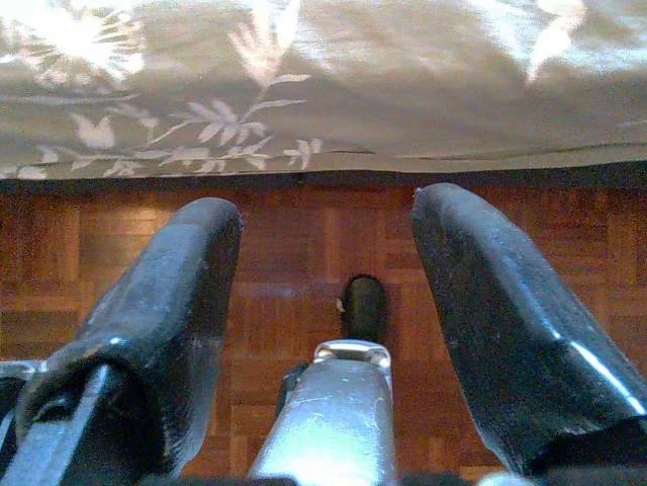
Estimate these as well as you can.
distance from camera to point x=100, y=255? about 70.5 centimeters
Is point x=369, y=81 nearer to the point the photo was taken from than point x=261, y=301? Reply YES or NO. YES
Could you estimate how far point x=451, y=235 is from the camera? about 7.9 centimeters
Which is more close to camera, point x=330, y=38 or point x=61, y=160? point x=330, y=38
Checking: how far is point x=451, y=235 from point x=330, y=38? about 25.2 centimeters
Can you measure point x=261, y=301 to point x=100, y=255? about 29.3 centimeters
